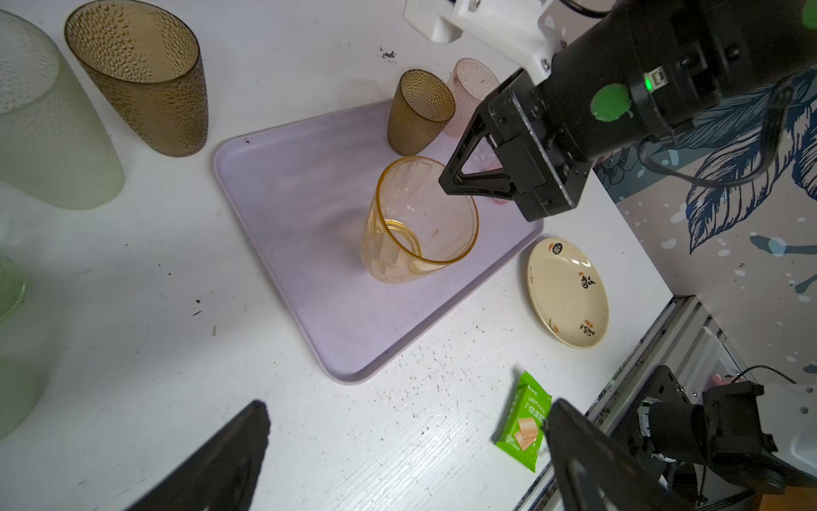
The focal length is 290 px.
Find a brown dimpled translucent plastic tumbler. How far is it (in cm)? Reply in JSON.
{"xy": [134, 47], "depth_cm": 24.2}
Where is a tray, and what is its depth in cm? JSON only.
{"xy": [299, 173], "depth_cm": 33.0}
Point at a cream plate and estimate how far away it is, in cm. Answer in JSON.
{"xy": [566, 288], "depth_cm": 43.1}
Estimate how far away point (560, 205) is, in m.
0.147
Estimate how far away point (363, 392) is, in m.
0.281
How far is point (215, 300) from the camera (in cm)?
25.9
